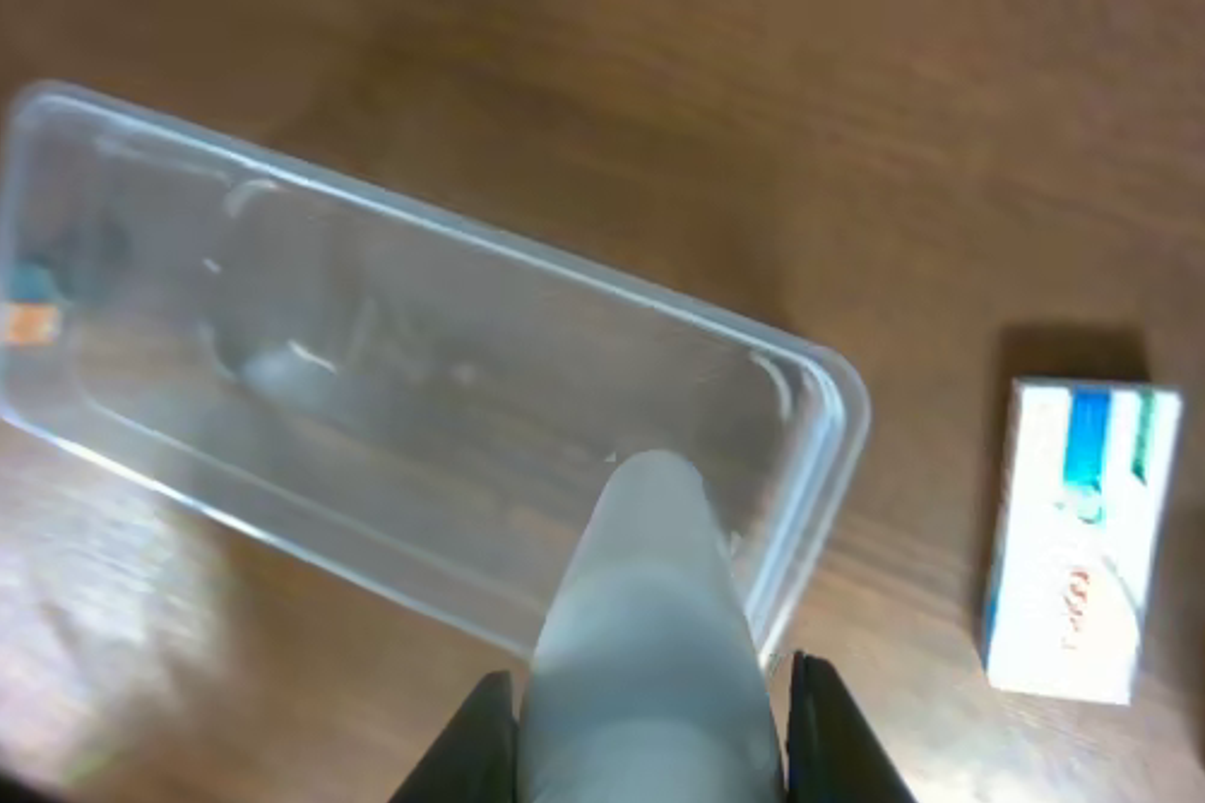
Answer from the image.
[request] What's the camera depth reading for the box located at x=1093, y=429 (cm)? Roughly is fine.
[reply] Approx. 29 cm
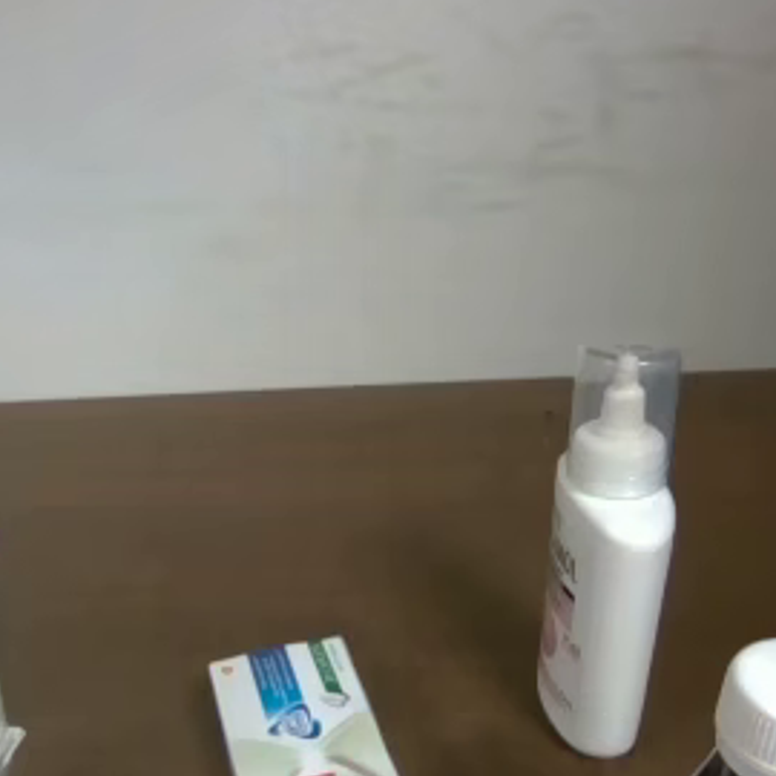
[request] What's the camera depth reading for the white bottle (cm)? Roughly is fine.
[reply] Approx. 28 cm
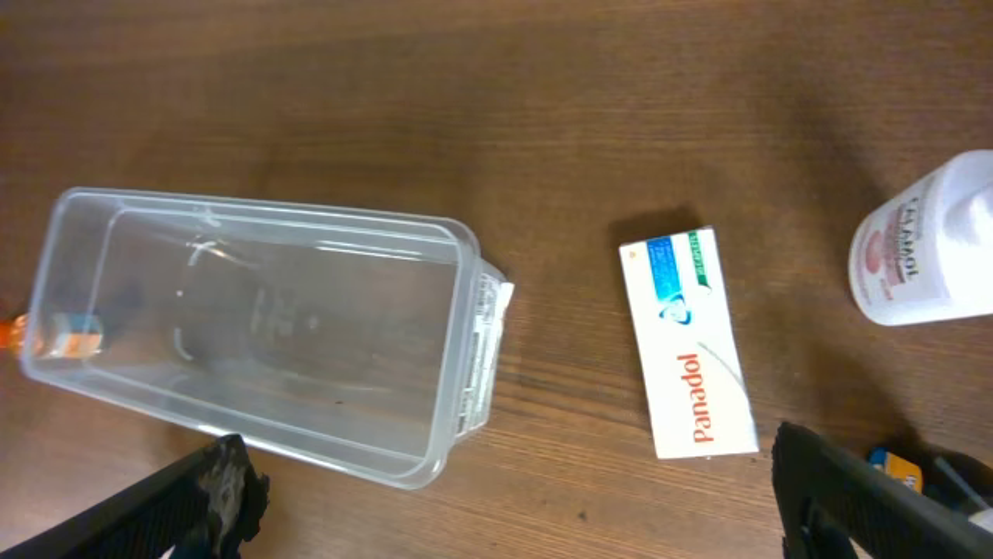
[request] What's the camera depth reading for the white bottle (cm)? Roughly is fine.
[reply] Approx. 20 cm
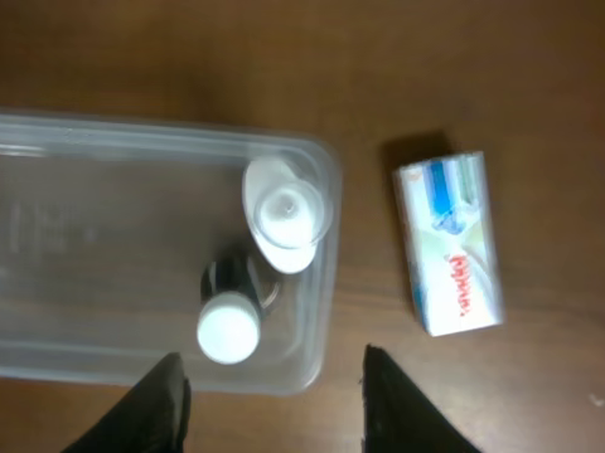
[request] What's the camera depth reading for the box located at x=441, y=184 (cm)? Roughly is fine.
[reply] Approx. 28 cm
